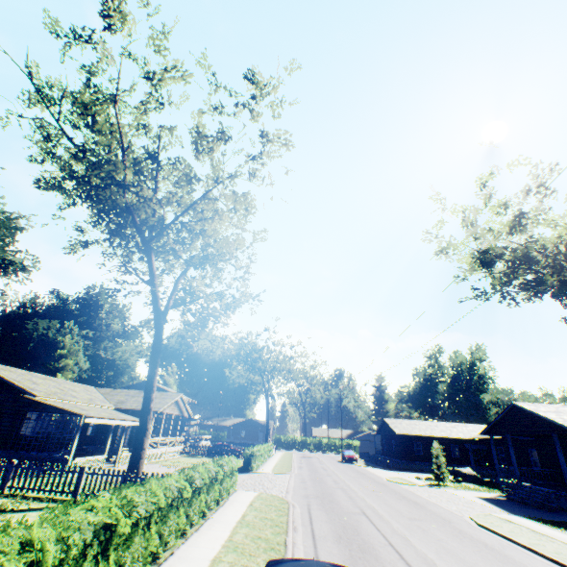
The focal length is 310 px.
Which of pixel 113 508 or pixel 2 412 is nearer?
pixel 113 508

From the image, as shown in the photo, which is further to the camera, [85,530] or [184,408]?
[184,408]

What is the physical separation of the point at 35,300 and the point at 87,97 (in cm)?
6605

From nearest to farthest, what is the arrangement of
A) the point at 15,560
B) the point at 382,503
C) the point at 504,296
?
the point at 15,560
the point at 382,503
the point at 504,296

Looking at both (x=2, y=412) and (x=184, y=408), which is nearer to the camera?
(x=2, y=412)

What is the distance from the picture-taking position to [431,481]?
30.2m

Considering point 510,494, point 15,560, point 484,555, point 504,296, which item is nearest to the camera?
point 15,560

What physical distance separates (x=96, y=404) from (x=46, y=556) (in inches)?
1040

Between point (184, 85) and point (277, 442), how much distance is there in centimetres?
7532

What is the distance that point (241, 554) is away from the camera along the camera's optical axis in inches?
335

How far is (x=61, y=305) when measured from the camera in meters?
59.9

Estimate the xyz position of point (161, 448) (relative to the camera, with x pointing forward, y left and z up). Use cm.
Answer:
(3101, 1263, -1709)

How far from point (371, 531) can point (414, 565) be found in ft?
11.0

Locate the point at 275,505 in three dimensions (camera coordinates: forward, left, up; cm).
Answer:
(1477, 43, -1086)

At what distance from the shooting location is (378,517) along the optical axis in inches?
567

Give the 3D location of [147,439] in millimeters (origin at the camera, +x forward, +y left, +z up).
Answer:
(14731, 6713, -7700)

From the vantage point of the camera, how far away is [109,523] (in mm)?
5705

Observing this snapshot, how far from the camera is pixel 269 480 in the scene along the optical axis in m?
22.2

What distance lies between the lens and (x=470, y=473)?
1279 inches

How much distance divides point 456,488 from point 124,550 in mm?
30267

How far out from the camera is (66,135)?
54.4 ft

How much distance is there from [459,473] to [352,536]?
95.1 ft

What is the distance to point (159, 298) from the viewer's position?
17475 millimetres
